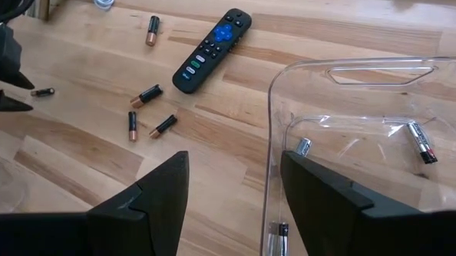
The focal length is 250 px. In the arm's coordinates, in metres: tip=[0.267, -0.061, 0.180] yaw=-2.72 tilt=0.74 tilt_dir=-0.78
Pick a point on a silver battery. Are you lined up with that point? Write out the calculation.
Silver battery: pixel (305, 143)
Going straight down, the gripper lands at: (277, 186)
Error right in the image ≈ 0.035 m
Error up in the image ≈ 0.047 m
Image right, in the arm's axes = (cos(yaw), sin(yaw)) = (cos(-2.72), sin(-2.72)) = (-0.912, -0.409)
Image up, in the arm's axes = (-sin(yaw), cos(yaw)) = (0.409, -0.912)
Move = error right · image right + error up · image up = 0.035 · (-0.912, -0.409) + 0.047 · (0.409, -0.912) = (-0.013, -0.057) m
New position = tip + move = (0.267, -0.061) + (-0.013, -0.057) = (0.254, -0.118) m
Distance to move = √((-0.013)² + (-0.057)²) = 0.058 m
Lined up (within 0.02 m)? 0.058 ≥ 0.02, so no
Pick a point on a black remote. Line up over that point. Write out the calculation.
Black remote: pixel (223, 37)
Going straight down, the gripper lands at: (277, 186)
Error right in the image ≈ -0.056 m
Error up in the image ≈ 0.196 m
Image right, in the arm's axes = (cos(yaw), sin(yaw)) = (cos(-2.72), sin(-2.72)) = (-0.912, -0.409)
Image up, in the arm's axes = (-sin(yaw), cos(yaw)) = (0.409, -0.912)
Move = error right · image right + error up · image up = -0.056 · (-0.912, -0.409) + 0.196 · (0.409, -0.912) = (0.131, -0.156) m
New position = tip + move = (0.267, -0.061) + (0.131, -0.156) = (0.398, -0.217) m
Distance to move = √(0.131² + (-0.156)²) = 0.204 m
Lined up before the move (within 0.02 m)? 0.204 ≥ 0.02, so no
